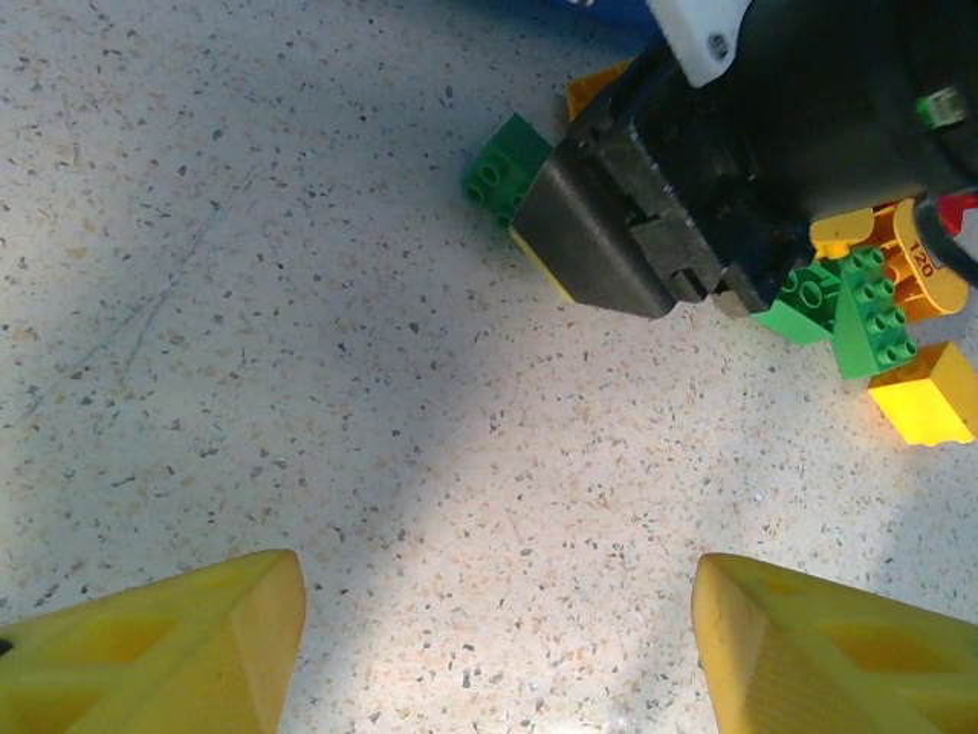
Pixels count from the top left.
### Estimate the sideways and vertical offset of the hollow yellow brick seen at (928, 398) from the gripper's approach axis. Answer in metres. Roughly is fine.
0.21 metres to the right, 0.07 metres down

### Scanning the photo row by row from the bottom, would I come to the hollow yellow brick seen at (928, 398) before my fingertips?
no

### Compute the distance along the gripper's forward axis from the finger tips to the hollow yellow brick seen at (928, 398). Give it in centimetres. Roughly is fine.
18 centimetres

